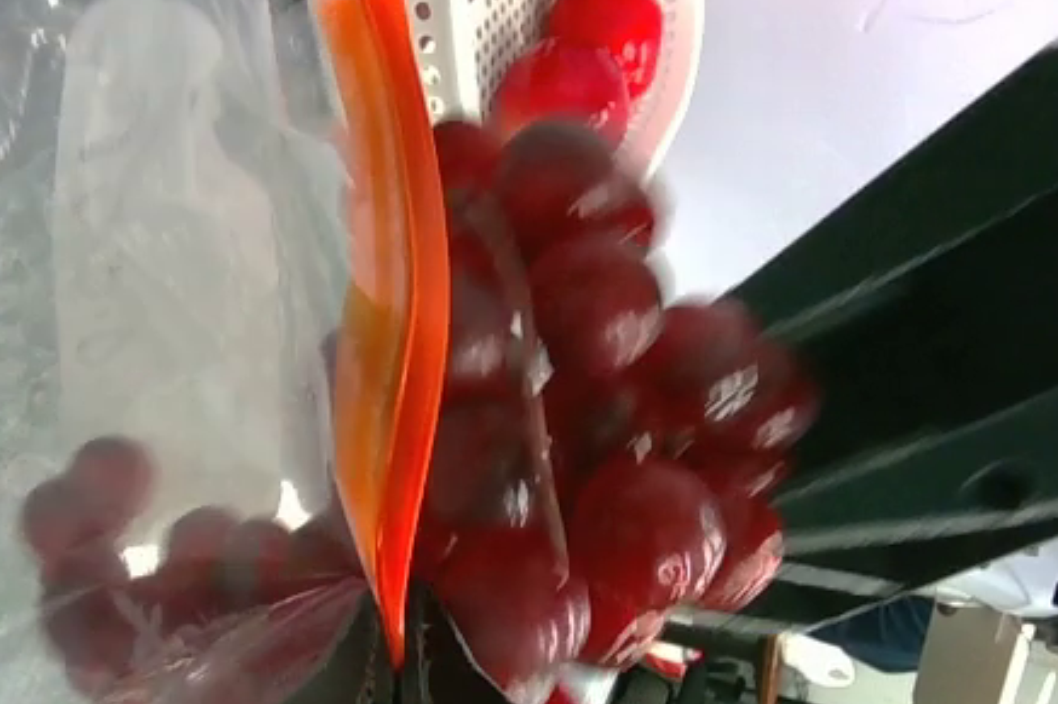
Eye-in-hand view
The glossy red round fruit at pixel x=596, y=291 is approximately 22mm in width.
